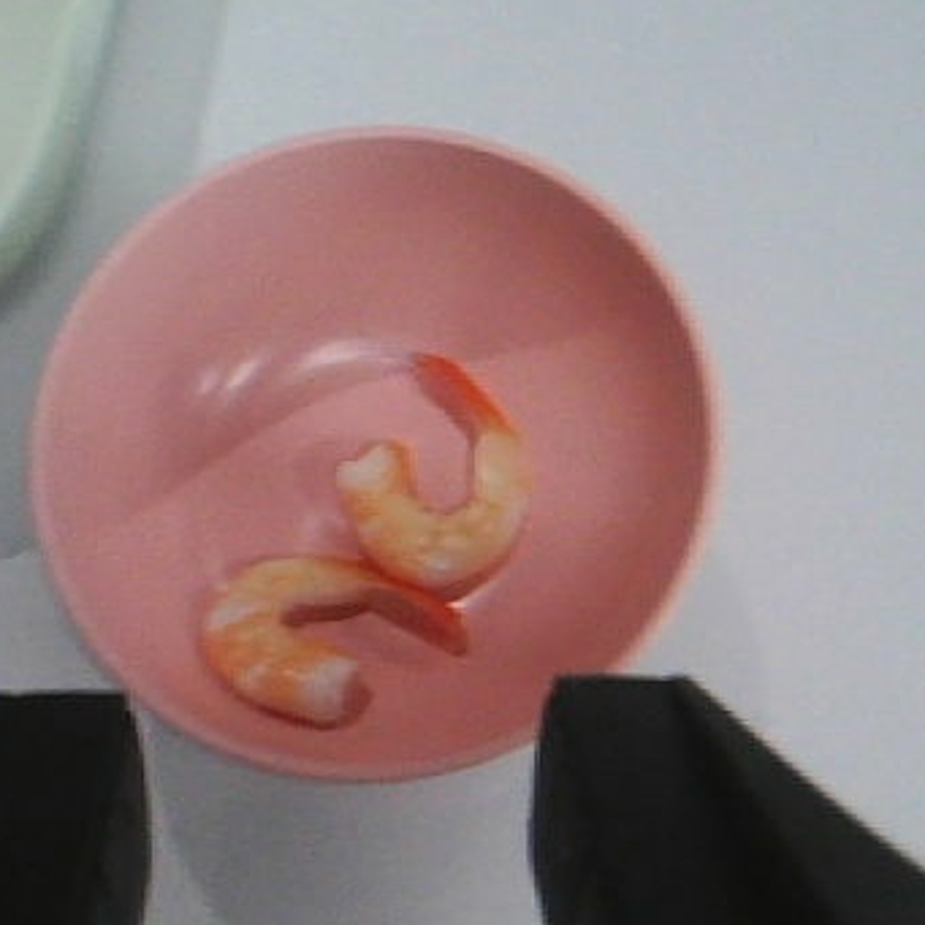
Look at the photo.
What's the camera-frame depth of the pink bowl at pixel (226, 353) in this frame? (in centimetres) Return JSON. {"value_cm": 30}
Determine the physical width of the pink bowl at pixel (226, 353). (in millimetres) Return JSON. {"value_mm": 130}
